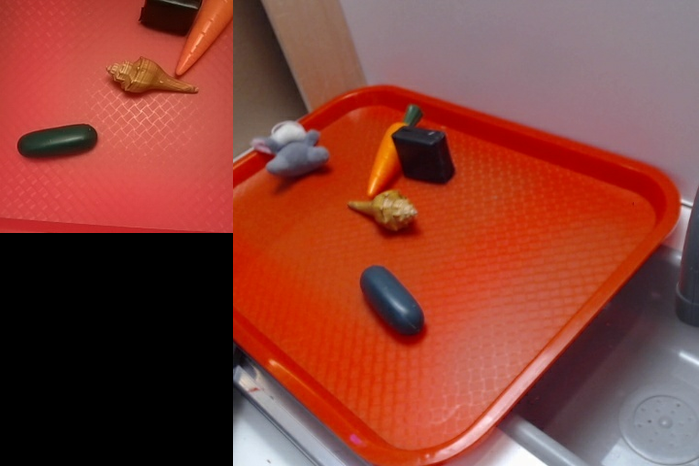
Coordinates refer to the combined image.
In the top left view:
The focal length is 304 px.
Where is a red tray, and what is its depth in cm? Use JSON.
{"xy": [15, 16], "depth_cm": 30.9}
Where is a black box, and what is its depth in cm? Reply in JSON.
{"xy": [169, 5], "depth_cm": 26.5}
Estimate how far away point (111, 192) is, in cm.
29.0
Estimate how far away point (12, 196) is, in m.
0.291
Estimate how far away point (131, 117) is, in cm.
29.7
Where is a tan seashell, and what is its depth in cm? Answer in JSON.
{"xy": [148, 77], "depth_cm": 28.2}
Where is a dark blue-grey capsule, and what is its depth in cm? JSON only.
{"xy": [57, 140], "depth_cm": 28.1}
